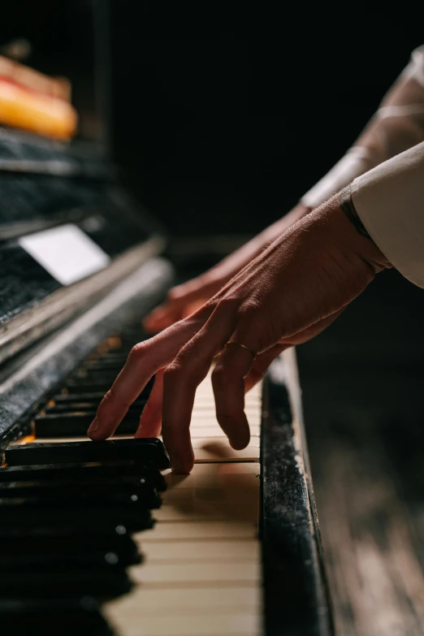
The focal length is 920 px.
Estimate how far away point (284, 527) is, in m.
0.39
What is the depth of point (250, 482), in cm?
42.5
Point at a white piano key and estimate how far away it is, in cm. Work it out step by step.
Position in the image: (188, 600)
Endpoints: (105, 607), (261, 599)
Size in pixels = sqrt((261 - 105)**2 + (607 - 599)**2) = 156 px
Physical size ~ 5.8 cm
Distance = focal length * physical size / size in pixels = 920 * 5.8 / 156 = 34.2 cm
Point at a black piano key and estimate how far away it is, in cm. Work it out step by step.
Position in the image: (90, 452)
Endpoints: (4, 454), (165, 451)
Size in pixels = sqrt((165 - 4)**2 + (454 - 451)**2) = 161 px
Physical size ~ 7.7 cm
Distance = focal length * physical size / size in pixels = 920 * 7.7 / 161 = 44.0 cm
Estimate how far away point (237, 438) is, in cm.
42.7
